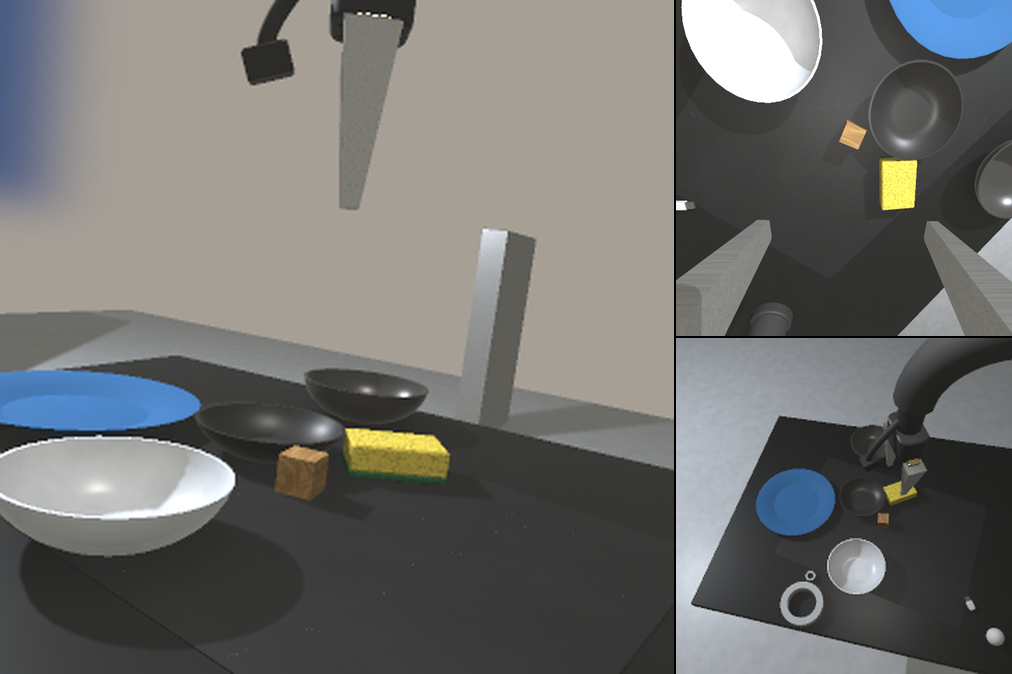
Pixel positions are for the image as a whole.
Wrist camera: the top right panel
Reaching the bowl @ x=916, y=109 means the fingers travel 11 cm to the right, 5 cm up and 23 cm forward.
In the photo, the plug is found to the left of the gripper.
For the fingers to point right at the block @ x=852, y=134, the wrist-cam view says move up.
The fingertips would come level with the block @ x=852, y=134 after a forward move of 20 cm.
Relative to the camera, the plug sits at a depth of 33 cm.
